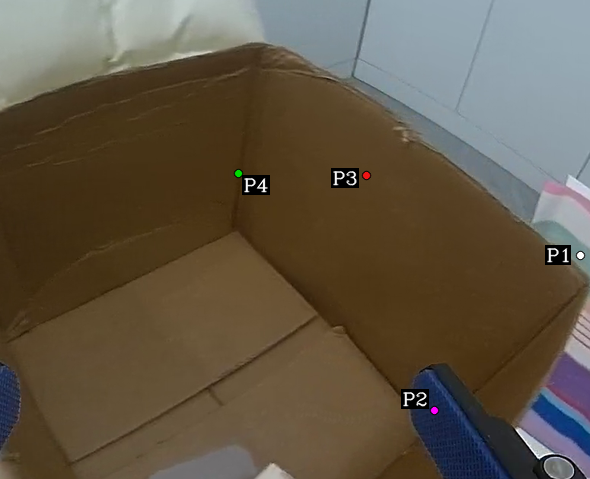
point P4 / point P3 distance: 149 mm.
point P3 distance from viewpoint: 330 mm.
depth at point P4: 434 mm.
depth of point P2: 98 mm.
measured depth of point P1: 516 mm.
